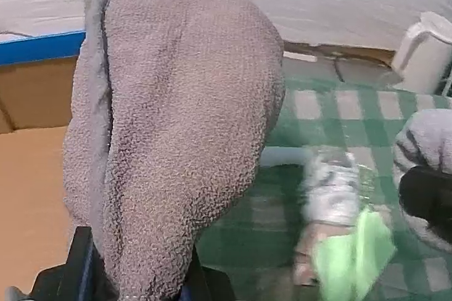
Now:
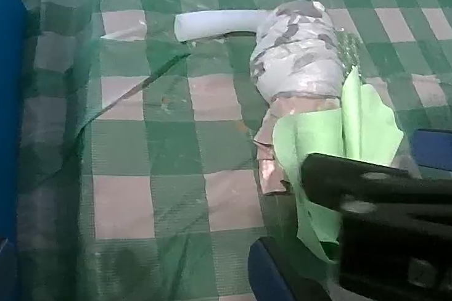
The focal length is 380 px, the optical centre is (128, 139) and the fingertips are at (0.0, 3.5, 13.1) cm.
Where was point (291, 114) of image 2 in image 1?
[323, 237]
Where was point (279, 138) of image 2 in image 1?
[316, 257]
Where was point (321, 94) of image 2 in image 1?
[343, 224]
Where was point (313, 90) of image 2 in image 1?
[338, 221]
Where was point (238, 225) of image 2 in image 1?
out of view
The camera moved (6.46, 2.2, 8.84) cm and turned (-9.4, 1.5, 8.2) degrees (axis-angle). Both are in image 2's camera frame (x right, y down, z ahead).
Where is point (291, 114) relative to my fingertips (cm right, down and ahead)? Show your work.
Match in image 1: (323, 237)
Lens distortion: too large to triangulate
Estimated depth ≈ 17.1 cm
Right of the camera ≈ 7.9 cm
Down from the camera ≈ -1.2 cm
Offset = (right, down, depth) - fingertips = (7.9, -1.2, 17.1) - (0.0, 3.5, 13.1) = (7.9, -4.7, 4.0) cm
Is that point where the fingertips would close? no
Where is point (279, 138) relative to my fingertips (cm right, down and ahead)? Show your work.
Match in image 1: (316, 257)
Lens distortion: too large to triangulate
Estimated depth ≈ 14.0 cm
Right of the camera ≈ 5.9 cm
Down from the camera ≈ 0.0 cm
Offset = (right, down, depth) - fingertips = (5.9, 0.0, 14.0) - (0.0, 3.5, 13.1) = (5.9, -3.5, 0.9) cm
Is that point where the fingertips would close? no
